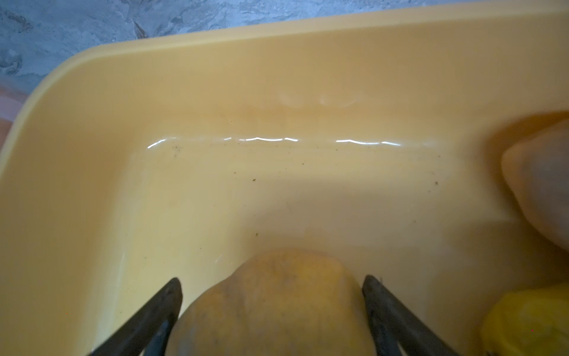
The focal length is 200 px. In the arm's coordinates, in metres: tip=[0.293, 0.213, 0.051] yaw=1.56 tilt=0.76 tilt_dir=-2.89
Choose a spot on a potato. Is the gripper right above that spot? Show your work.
Potato: pixel (271, 308)
Spot straight below the gripper: (274, 289)
Offset right in the image: about 0.004 m
Offset up in the image: about -0.001 m
Image right, in the arm's axes = (cos(yaw), sin(yaw)) = (cos(1.56), sin(1.56)) = (0.011, 1.000)
Image up, in the arm's axes = (-sin(yaw), cos(yaw)) = (-1.000, 0.011)
Move = offset right * image right + offset up * image up = 0.004 * (0.011, 1.000) + (-0.001) * (-1.000, 0.011) = (0.001, 0.004) m
Target = tip + move = (0.293, 0.213) + (0.001, 0.004) = (0.294, 0.217) m
Distance to move = sqrt(0.001^2 + 0.004^2) = 0.004 m
Lined up (within 0.02 m)? 0.004 < 0.02, so yes
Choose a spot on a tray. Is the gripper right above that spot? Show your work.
Tray: pixel (215, 92)
Spot straight below the gripper: (274, 289)
Offset right in the image: about -0.038 m
Offset up in the image: about 0.104 m
Image right, in the arm's axes = (cos(yaw), sin(yaw)) = (cos(1.56), sin(1.56)) = (0.011, 1.000)
Image up, in the arm's axes = (-sin(yaw), cos(yaw)) = (-1.000, 0.011)
Move = offset right * image right + offset up * image up = -0.038 * (0.011, 1.000) + 0.104 * (-1.000, 0.011) = (-0.104, -0.037) m
Target = tip + move = (0.293, 0.213) + (-0.104, -0.037) = (0.189, 0.176) m
Distance to move = sqrt((-0.104)^2 + (-0.037)^2) = 0.110 m
Lined up (within 0.02 m)? 0.110 >= 0.02, so no
